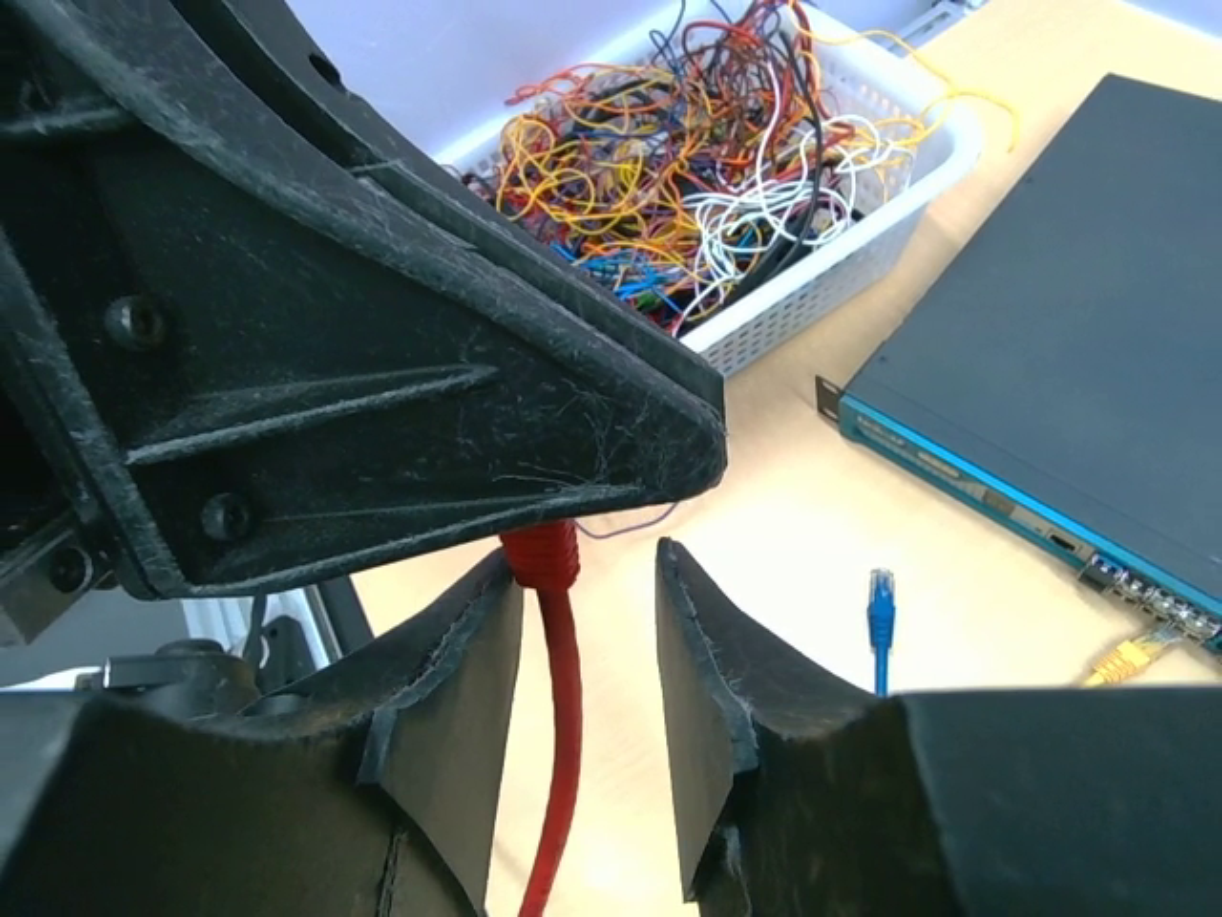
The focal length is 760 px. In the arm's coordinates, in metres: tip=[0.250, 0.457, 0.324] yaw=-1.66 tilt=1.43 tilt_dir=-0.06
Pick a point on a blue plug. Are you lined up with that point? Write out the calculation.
Blue plug: pixel (883, 597)
Where the gripper would land if lowered vertically: (588, 561)
Gap right in the picture: about 0.080 m
Gap up in the picture: about 0.089 m (as if seen from straight overhead; perspective puts the point's pixel below the landing spot)
Picture right, in the arm's axes = (cos(yaw), sin(yaw)) = (cos(-1.66), sin(-1.66)) = (-0.089, -0.996)
Picture up, in the arm's axes = (-sin(yaw), cos(yaw)) = (0.996, -0.089)
Move = gap right * picture right + gap up * picture up = 0.080 * (-0.089, -0.996) + 0.089 * (0.996, -0.089) = (0.082, -0.088) m
New position = tip + move = (0.250, 0.457) + (0.082, -0.088) = (0.332, 0.369) m
Distance to move = sqrt(0.082^2 + (-0.088)^2) = 0.120 m
Lined up (within 0.02 m)? 0.120 >= 0.02, so no
